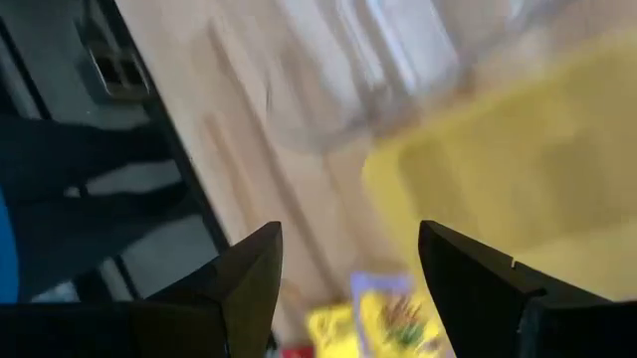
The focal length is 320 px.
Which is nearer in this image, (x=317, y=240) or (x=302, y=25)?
(x=302, y=25)

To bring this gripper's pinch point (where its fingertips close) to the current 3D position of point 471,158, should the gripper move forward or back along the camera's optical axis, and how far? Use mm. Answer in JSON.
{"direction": "forward", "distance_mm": 129}

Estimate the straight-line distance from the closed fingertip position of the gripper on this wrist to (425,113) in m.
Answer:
0.166

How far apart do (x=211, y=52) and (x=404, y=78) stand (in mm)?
182

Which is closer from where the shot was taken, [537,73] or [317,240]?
[537,73]

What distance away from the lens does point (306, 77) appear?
0.274 metres

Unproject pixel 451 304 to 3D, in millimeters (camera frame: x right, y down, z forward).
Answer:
(33, 33, 84)

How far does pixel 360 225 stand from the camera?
283 millimetres

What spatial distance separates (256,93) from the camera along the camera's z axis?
0.966 ft

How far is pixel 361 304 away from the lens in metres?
0.284

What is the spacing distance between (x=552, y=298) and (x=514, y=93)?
20.3cm

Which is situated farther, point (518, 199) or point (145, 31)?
point (145, 31)

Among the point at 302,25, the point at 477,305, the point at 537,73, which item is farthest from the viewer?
the point at 302,25

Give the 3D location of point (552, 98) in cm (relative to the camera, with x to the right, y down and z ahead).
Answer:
(15.2, -5.3, 21.4)

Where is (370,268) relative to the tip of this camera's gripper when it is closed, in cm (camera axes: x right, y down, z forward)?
(3.0, 6.1, 17.8)

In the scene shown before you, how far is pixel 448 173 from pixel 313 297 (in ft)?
0.573

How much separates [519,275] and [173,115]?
1.126ft

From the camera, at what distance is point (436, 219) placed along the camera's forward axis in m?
0.255

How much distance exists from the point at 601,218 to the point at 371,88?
18.3cm

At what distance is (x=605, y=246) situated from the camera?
216mm

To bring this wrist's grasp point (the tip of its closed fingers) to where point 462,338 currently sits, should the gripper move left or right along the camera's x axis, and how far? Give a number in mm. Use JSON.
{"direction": "right", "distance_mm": 23}

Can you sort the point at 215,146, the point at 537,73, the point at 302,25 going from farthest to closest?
the point at 215,146 → the point at 302,25 → the point at 537,73

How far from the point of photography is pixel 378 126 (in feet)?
0.855

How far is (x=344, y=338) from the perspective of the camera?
11.45 inches

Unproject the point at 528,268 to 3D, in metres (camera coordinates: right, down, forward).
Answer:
(0.045, 0.020, 0.071)

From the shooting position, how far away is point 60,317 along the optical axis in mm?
34

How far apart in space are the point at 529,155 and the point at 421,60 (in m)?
0.102
